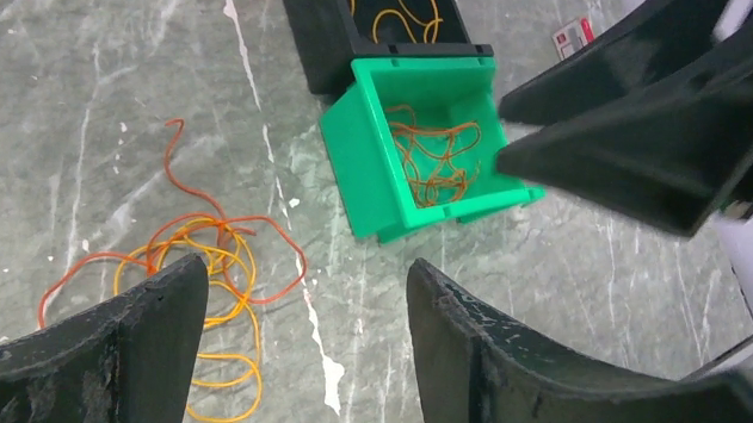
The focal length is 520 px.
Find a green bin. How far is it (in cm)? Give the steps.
Location: (359, 145)
Opposite edges: (401, 57), (449, 219)
Size in the image = √((449 - 401)² + (219 - 57)²) = 169 px
Actual size ≈ 12.0 cm
Depth = focal length × actual size / size in the image = 520 × 12.0 / 169 = 36.9 cm
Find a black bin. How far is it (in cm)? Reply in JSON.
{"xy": [318, 2], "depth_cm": 37.8}
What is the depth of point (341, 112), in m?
0.38
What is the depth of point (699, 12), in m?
0.21
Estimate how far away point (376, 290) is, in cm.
39.6
